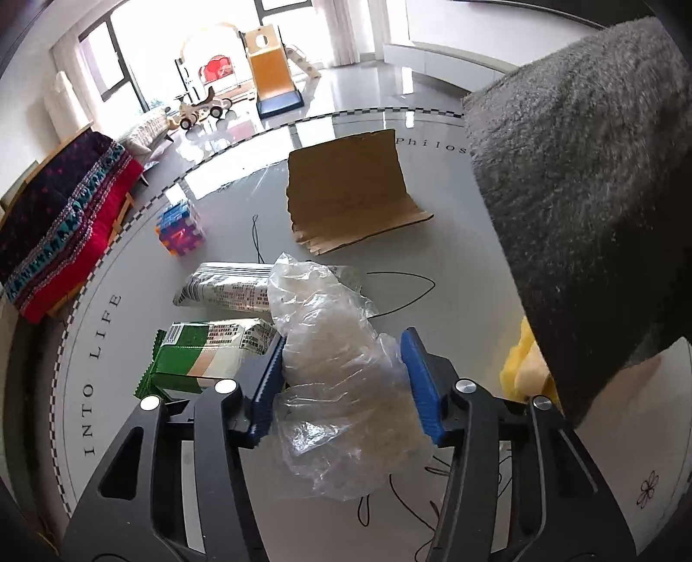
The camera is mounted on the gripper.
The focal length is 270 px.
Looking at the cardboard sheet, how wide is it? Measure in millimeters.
106 mm

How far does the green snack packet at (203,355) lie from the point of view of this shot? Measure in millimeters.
113 mm

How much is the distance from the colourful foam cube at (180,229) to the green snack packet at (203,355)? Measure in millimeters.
156 mm

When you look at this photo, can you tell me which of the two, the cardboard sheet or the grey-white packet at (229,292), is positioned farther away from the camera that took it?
the cardboard sheet

